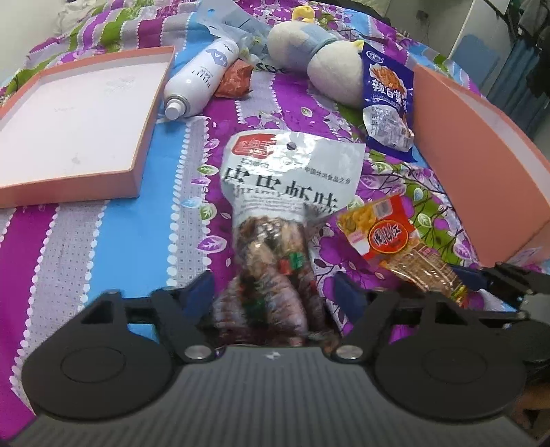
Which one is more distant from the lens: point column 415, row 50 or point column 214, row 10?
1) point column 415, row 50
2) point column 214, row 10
1) point column 415, row 50

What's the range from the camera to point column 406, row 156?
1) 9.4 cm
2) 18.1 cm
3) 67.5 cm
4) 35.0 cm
4) 35.0 cm

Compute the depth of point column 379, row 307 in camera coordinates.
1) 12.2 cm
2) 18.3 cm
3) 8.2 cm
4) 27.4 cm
3) 8.2 cm

